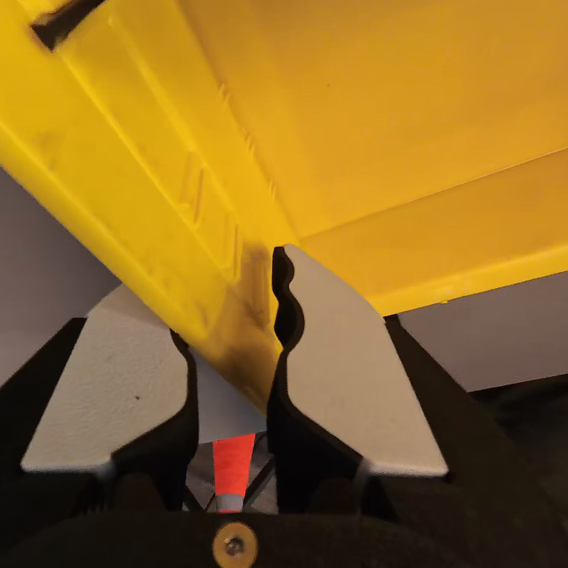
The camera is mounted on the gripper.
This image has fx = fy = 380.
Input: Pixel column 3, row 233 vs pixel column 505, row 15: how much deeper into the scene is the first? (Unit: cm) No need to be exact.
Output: 5 cm
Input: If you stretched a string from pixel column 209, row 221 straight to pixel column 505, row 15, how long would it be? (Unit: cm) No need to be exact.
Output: 13 cm
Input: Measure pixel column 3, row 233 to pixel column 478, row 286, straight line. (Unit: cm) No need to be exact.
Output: 23 cm
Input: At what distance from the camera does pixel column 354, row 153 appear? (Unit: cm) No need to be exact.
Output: 17 cm
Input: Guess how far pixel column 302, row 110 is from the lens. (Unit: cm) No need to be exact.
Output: 15 cm
